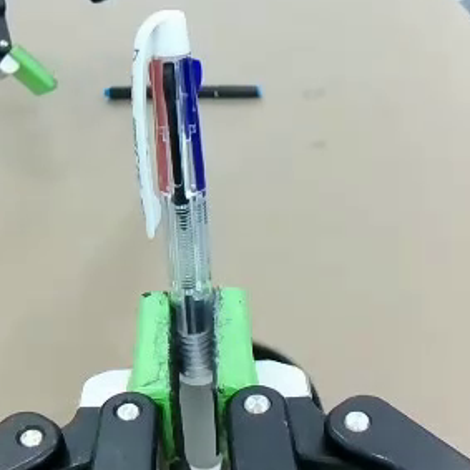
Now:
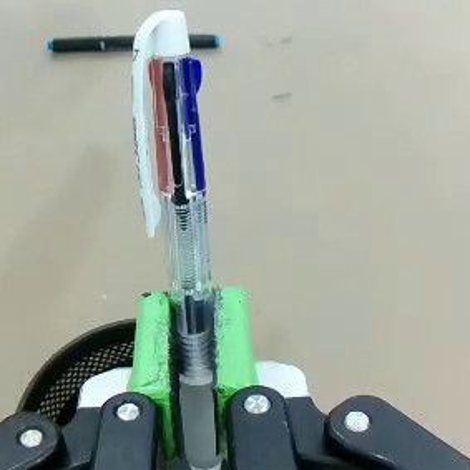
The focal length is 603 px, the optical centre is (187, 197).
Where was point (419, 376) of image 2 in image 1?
[437, 384]
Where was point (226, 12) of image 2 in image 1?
[262, 60]
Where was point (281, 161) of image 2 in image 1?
[318, 201]
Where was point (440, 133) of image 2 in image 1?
[455, 175]
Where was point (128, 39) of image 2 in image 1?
hidden
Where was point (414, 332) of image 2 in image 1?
[432, 347]
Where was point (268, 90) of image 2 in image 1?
[304, 137]
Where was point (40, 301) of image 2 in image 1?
[110, 322]
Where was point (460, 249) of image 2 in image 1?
out of view
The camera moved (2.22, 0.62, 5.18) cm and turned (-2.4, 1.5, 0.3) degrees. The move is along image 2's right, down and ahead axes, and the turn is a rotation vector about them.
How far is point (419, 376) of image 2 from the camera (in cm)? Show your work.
In image 1: (437, 384)
Lens distortion: too large to triangulate
Estimated depth ≈ 26.1 cm
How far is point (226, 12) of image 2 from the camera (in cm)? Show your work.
In image 1: (262, 60)
Lens distortion: too large to triangulate
Estimated depth ≈ 44.1 cm
